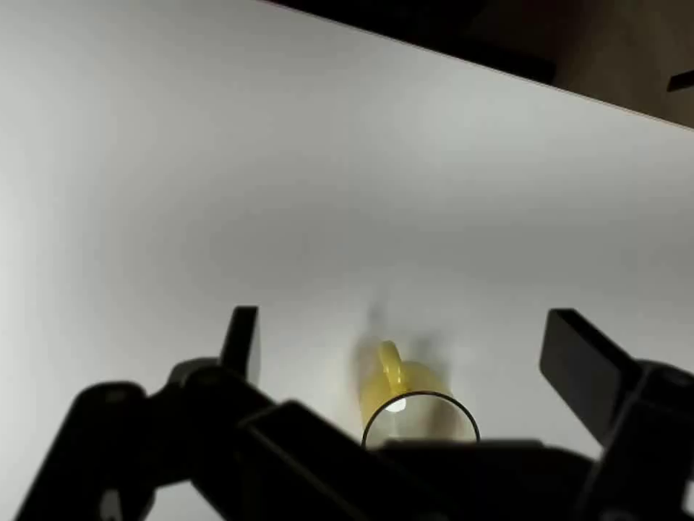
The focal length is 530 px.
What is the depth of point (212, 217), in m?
0.49
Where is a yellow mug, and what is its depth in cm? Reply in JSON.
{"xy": [413, 409], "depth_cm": 51.2}
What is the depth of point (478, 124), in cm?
46.3
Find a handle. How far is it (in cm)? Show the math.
Pixel: (390, 360)
Endpoints: (383, 341), (401, 393)
Apparent span = sqrt((401 - 383)^2 + (393 - 341)^2) = 55 px
Real span: about 4.5 cm
Distance = focal length * real span / apparent span = 530 * 4.5 / 55 = 43.4 cm
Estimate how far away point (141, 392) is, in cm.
11.1
